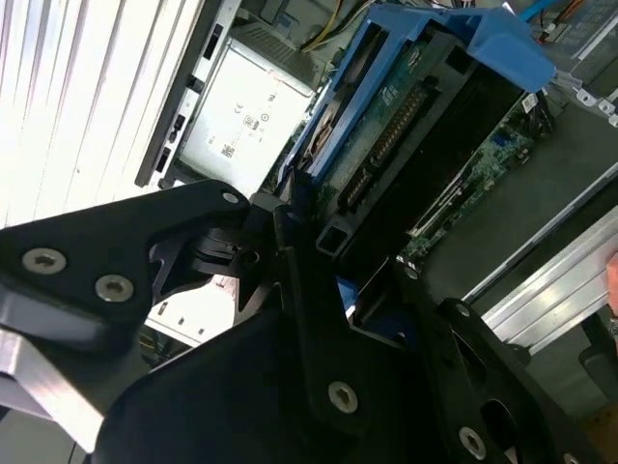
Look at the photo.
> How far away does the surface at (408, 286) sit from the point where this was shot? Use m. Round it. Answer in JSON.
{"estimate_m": 0.12}
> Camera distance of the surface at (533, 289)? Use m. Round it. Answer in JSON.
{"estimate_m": 0.58}
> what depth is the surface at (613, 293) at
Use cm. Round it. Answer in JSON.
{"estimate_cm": 54}
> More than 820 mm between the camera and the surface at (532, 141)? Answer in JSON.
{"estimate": false}
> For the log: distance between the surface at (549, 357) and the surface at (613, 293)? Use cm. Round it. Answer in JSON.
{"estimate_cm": 169}
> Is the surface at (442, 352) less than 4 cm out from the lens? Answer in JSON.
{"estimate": false}
